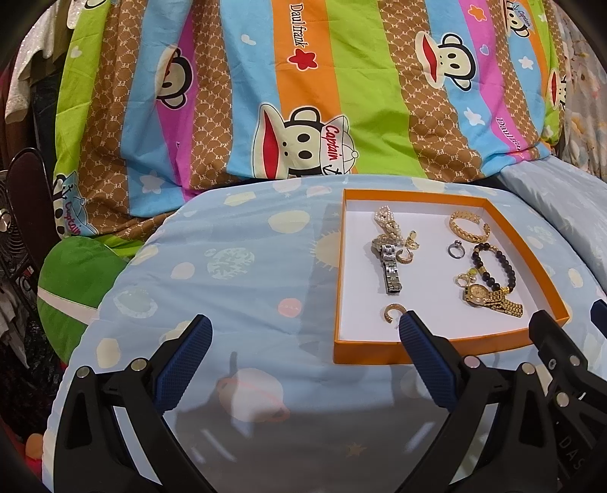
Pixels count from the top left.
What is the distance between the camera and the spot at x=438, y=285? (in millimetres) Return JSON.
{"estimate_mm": 181}
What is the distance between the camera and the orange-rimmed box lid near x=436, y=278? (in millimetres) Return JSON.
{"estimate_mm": 188}
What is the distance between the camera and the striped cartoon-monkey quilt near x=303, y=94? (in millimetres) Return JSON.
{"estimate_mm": 415}
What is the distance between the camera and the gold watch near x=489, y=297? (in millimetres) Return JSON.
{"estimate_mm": 149}
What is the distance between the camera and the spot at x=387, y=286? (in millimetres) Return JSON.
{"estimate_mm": 186}
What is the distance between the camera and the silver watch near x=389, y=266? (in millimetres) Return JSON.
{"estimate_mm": 196}
